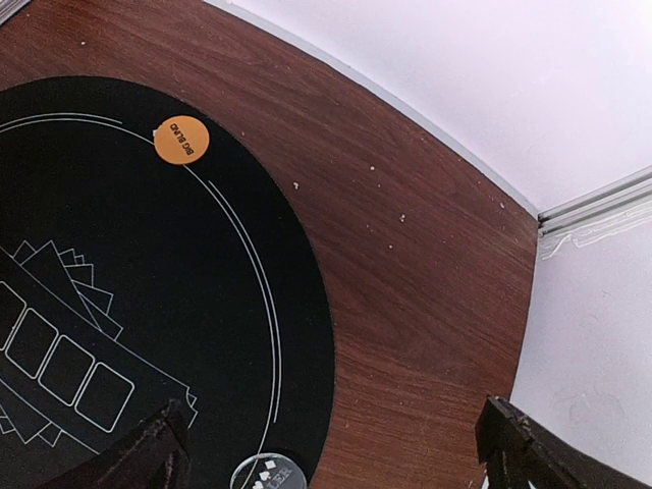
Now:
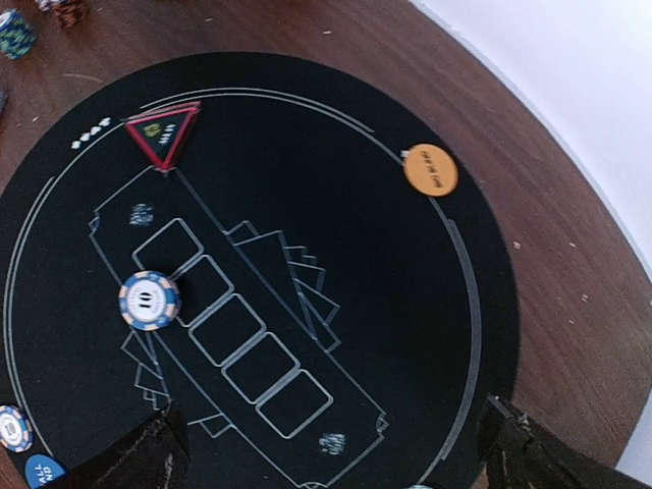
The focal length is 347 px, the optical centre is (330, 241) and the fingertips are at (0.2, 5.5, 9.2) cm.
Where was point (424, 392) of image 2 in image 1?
[223, 358]
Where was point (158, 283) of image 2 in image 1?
out of view
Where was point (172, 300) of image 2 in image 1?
out of view
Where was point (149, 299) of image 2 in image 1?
out of view
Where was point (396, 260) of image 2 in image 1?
[159, 235]
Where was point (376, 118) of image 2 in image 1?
[123, 109]
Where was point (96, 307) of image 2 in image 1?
out of view
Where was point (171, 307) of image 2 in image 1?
out of view
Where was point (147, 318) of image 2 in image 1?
out of view
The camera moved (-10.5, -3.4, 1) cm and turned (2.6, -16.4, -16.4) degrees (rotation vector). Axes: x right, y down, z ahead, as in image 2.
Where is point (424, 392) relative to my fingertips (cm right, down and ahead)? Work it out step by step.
Match in image 1: (223, 358)
Lens distortion: too large to triangulate
Depth ≈ 24.4 cm
Right of the camera ≈ 7.2 cm
Down from the camera ≈ 11.7 cm
Offset = (right, down, depth) − fingertips = (7.2, 11.7, 24.4) − (0.2, 5.5, 9.2) = (7.0, 6.2, 15.2) cm
If I closed now, would that point be between the fingertips? no
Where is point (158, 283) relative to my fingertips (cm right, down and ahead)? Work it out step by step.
Match in image 1: out of view, so can't triangulate
Depth ≈ 21.0 cm
Right of the camera ≈ -11.5 cm
Down from the camera ≈ 2.8 cm
Offset = (right, down, depth) − fingertips = (-11.5, 2.8, 21.0) − (0.2, 5.5, 9.2) = (-11.7, -2.7, 11.8) cm
If I closed now, would that point be between the fingertips? no
